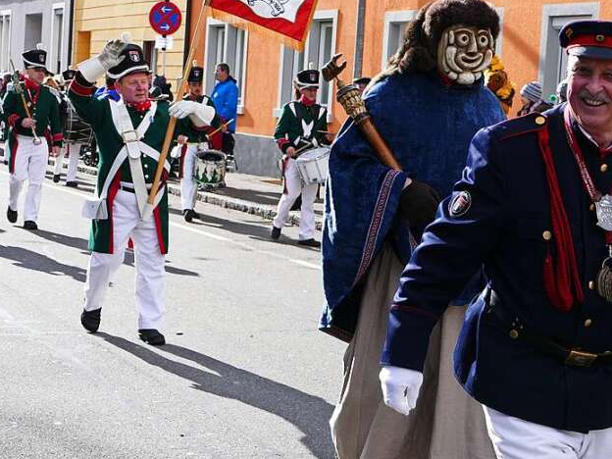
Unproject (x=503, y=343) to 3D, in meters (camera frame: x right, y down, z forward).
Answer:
(0.52, 0.30, 3.56)

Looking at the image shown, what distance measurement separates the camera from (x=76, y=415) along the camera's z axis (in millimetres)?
6745

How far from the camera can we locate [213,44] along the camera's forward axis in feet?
93.2

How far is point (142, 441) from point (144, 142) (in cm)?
310

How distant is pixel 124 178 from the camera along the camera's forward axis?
29.1ft

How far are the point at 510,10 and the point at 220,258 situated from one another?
7.62m

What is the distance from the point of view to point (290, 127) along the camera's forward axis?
51.8 feet

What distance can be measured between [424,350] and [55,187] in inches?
754

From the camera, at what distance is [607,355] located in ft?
11.7

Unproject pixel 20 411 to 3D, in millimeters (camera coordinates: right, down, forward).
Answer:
(-1442, 919, 6739)

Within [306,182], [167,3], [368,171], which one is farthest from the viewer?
[167,3]

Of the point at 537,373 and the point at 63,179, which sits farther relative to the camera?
the point at 63,179

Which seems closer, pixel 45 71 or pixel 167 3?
pixel 45 71

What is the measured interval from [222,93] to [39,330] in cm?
1529

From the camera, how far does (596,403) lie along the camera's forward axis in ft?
11.5

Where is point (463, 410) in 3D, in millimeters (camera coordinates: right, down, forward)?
(561, 646, 4842)

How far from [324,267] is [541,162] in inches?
68.3

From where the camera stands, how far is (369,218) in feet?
16.2

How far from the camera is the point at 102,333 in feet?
29.6

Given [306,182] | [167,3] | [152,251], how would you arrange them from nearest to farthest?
[152,251] → [306,182] → [167,3]

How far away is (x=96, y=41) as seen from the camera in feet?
113

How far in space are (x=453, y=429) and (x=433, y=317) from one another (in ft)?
4.14
